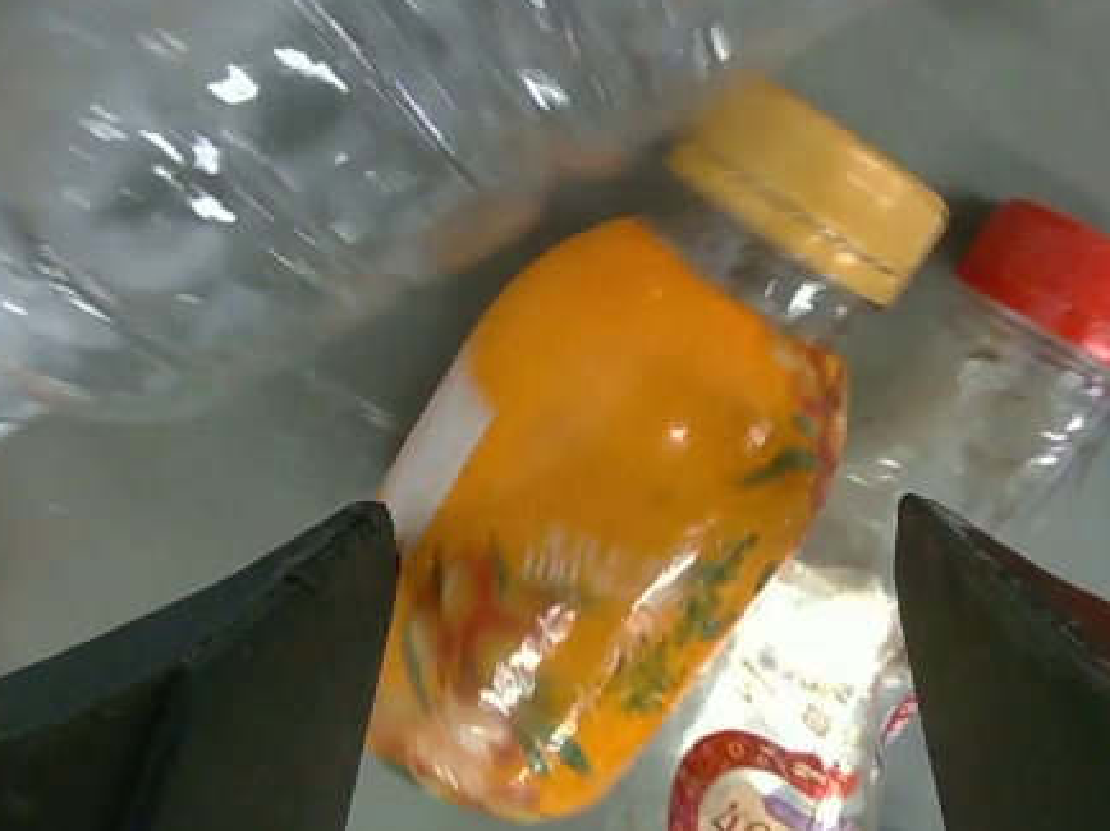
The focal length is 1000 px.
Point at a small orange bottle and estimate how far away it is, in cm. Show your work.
Location: (617, 461)
Edges: (411, 773), (841, 128)
Apparent span = sqrt((841 - 411)^2 + (773 - 128)^2) = 775 px
Physical span ≈ 11.1 cm
Distance = focal length * physical span / apparent span = 1000 * 11.1 / 775 = 14.3 cm
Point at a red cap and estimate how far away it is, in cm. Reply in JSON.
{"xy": [1085, 287], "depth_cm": 15.3}
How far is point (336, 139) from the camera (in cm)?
12.2
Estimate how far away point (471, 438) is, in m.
0.14
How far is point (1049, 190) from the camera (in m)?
0.18
